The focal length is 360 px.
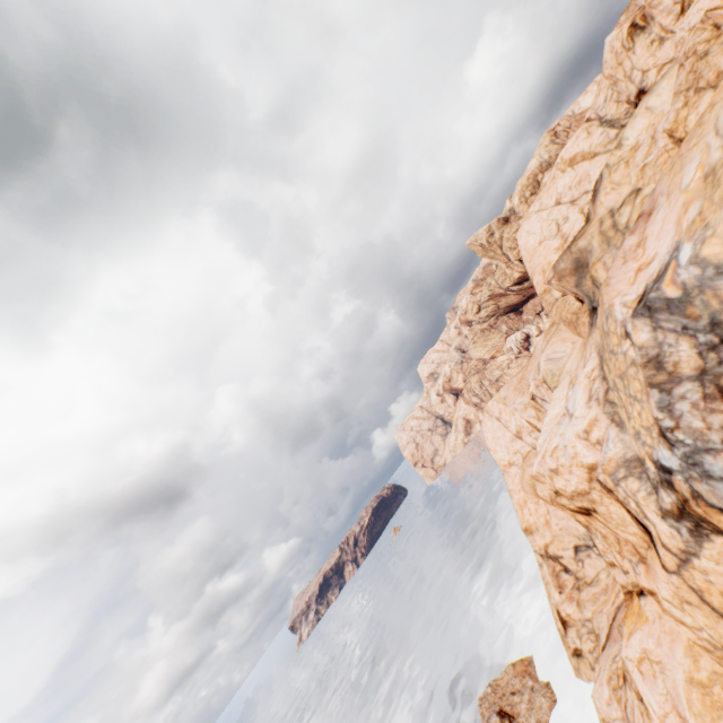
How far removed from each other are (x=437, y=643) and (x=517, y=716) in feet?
93.9

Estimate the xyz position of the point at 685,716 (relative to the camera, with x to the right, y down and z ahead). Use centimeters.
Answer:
(1370, 1504, 1530)

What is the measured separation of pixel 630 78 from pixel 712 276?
24.0 meters

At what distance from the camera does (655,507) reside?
10375 mm

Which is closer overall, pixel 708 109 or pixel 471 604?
pixel 708 109

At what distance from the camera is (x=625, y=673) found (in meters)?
19.5

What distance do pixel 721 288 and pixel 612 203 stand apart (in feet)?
54.1

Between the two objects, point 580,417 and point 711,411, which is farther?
point 580,417

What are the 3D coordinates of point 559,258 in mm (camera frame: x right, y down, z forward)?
(13265, -6916, 24188)

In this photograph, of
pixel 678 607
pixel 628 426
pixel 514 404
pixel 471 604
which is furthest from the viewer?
pixel 471 604

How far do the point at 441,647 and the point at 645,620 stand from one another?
5169cm

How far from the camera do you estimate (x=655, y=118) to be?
17.6 metres

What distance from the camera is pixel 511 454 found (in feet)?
129

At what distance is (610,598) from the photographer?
94.3 feet

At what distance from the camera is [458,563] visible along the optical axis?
246 ft

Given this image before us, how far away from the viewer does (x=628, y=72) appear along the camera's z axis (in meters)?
22.7

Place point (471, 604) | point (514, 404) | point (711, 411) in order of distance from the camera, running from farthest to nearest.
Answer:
point (471, 604) > point (514, 404) > point (711, 411)

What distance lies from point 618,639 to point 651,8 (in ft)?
121

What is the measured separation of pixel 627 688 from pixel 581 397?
1769 centimetres

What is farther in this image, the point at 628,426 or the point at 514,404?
the point at 514,404

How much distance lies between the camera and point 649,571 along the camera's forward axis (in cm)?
1342

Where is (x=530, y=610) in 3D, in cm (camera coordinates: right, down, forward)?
(2075, 3060, 4441)

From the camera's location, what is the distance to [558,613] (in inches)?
1344
